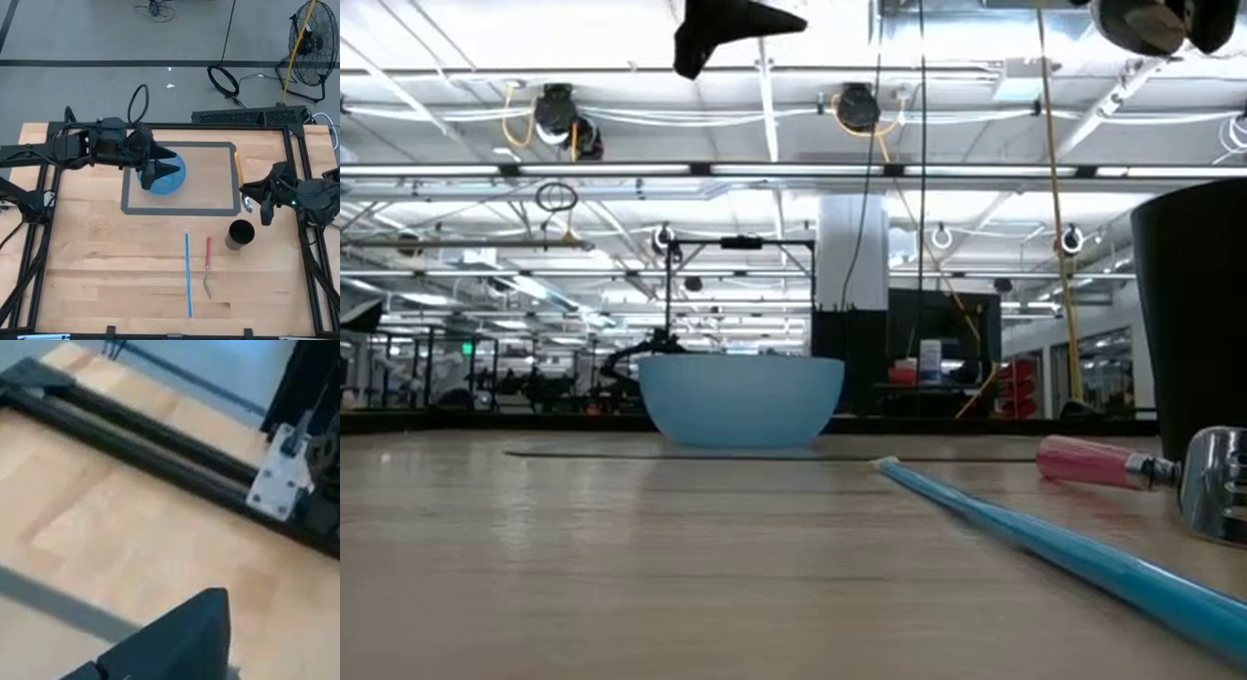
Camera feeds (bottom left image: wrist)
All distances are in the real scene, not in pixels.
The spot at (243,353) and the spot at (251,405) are 0.482 m apart.
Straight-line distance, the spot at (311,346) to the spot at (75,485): 0.490 m.
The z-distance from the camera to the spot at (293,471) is 0.684 m.
